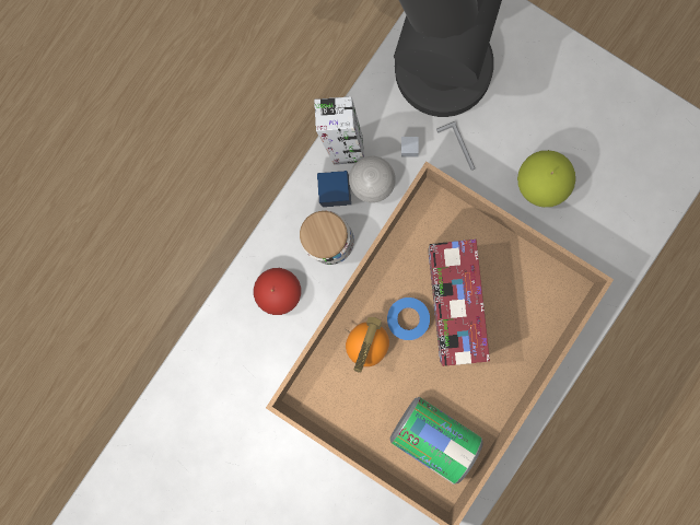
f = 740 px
Input: how far is it the hex key near (459, 140) to the box near (339, 129)
Output: Approximately 0.250 meters.
Input: how far is it the spot at (424, 182) to the block near (409, 146)
Output: Approximately 0.058 meters.
Input: how far is it the spot at (187, 376) to the spot at (415, 259)
Output: Approximately 0.373 meters.
Input: how far is it the spot at (232, 251) to the spot at (416, 190)
Output: Approximately 0.799 meters.
Input: how far is it the spot at (9, 423) to the spot at (503, 514)
Output: Approximately 1.169 meters.
Input: please estimate depth for the box near (339, 129)
Output: Approximately 0.898 meters.
